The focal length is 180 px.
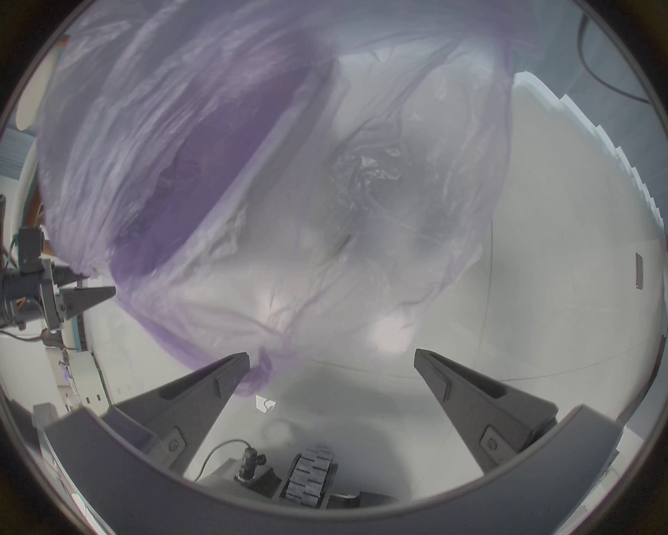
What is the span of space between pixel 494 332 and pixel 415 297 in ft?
0.469

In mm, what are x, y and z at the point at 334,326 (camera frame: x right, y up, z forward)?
(2, -81, 251)

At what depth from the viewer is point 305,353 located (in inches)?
10.51

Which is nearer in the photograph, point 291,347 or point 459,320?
point 459,320

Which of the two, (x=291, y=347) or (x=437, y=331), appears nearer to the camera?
(x=437, y=331)

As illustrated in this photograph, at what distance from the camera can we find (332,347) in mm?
257

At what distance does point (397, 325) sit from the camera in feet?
0.781

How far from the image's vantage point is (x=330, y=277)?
0.859ft

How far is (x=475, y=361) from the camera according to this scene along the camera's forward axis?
0.209m

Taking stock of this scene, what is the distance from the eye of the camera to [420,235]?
0.238 meters

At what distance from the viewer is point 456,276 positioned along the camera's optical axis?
0.712 feet

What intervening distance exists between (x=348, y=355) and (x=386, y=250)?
0.534ft

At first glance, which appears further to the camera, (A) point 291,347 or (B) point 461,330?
(A) point 291,347

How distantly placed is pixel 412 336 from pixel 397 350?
2.9 centimetres

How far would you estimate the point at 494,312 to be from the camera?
0.206 m

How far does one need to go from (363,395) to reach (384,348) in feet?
0.292

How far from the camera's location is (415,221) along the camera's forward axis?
243mm

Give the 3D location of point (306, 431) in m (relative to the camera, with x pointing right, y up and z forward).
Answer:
(-0.050, -0.302, 0.266)

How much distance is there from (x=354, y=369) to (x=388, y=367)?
0.169 ft

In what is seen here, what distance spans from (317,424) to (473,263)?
367mm

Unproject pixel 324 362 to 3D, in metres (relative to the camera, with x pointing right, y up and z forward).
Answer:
(-0.014, -0.143, 0.260)
